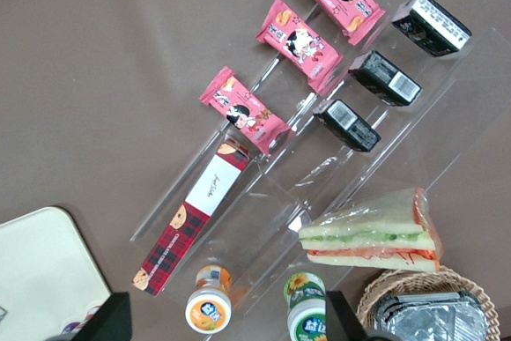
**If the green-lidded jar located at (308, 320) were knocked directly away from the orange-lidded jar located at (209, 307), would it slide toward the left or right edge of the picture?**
right

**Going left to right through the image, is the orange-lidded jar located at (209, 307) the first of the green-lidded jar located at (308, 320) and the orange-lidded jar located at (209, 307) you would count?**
yes

